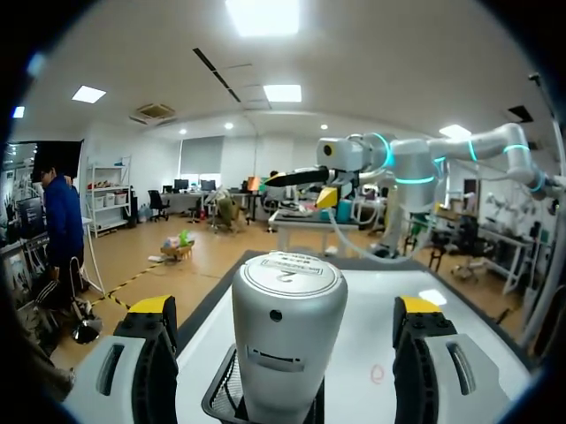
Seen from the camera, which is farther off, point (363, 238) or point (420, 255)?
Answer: point (363, 238)
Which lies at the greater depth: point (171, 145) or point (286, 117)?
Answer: point (171, 145)
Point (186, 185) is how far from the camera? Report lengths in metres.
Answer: ~4.74 metres
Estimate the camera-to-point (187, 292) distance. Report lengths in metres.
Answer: ~1.51 metres
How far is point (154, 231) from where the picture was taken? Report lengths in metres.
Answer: ~3.24 metres
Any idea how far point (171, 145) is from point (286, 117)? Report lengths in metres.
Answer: ~3.62 metres
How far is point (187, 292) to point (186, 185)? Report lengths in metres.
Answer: ~4.11 metres
